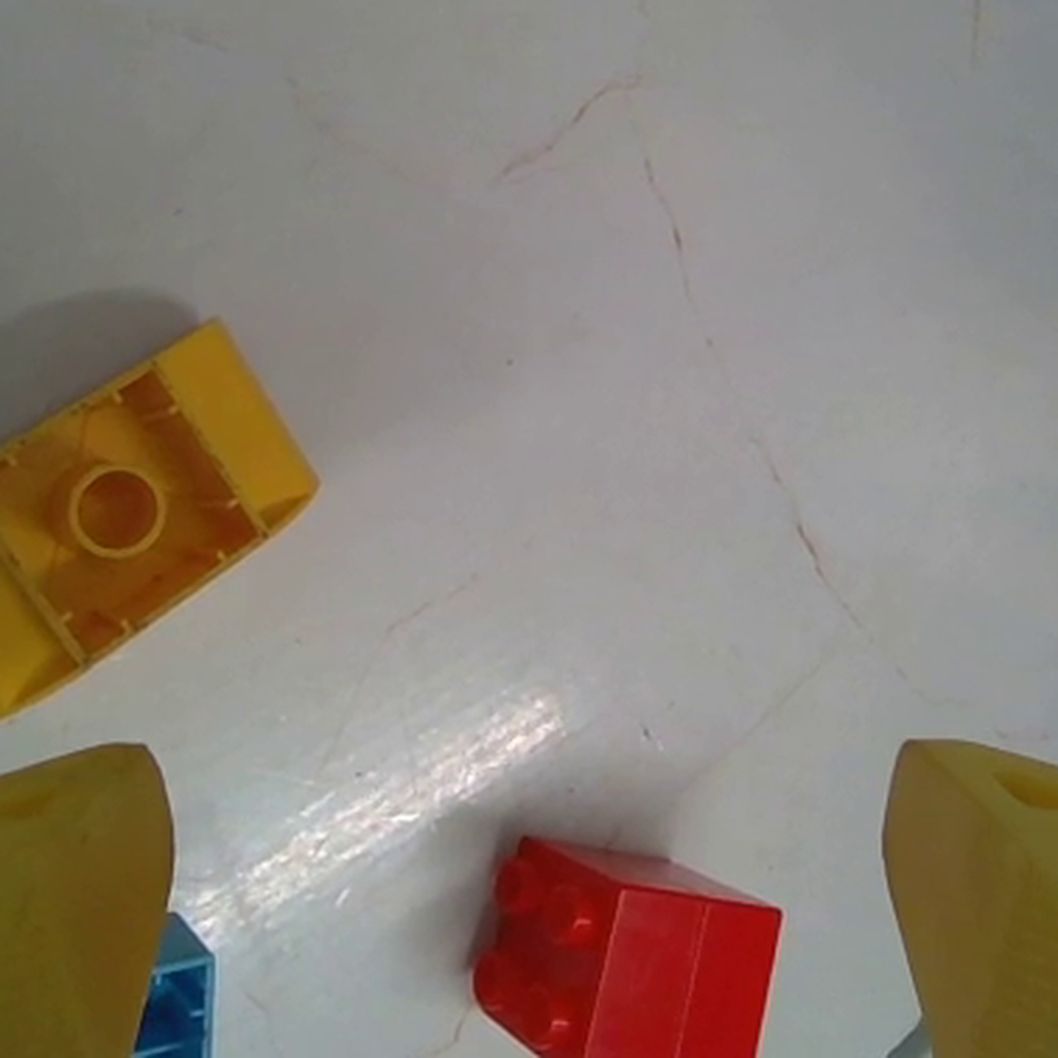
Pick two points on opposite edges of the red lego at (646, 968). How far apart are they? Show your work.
Real size ≈ 5.1 cm
Edge pixels: (484, 940), (768, 989)
Apparent size = sqrt((768 - 484)^2 + (989 - 940)^2) = 288 px
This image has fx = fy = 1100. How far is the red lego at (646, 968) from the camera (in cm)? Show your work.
Depth = focal length * real size / apparent size = 1100 * 5.1 / 288 = 19.5 cm
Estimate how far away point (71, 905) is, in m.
0.08
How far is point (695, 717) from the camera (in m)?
0.23
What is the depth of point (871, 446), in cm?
26.5
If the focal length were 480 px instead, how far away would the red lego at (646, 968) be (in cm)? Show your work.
Depth = focal length * real size / apparent size = 480 * 5.1 / 288 = 8.5 cm
